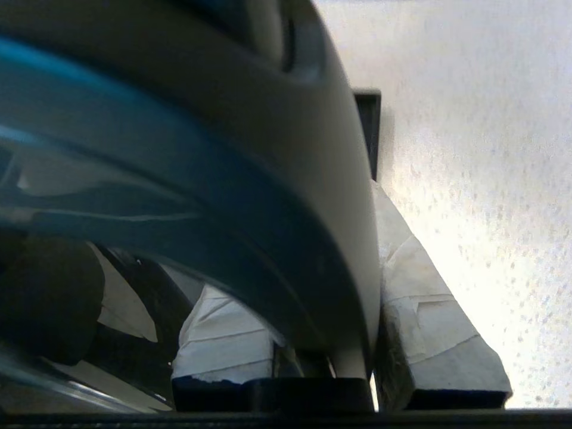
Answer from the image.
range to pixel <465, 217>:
11.7 in.
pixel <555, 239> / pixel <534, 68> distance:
7.7 in.
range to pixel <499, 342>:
9.7 in.
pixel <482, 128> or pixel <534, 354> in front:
Pixel <534, 354>.
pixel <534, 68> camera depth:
14.8 in.
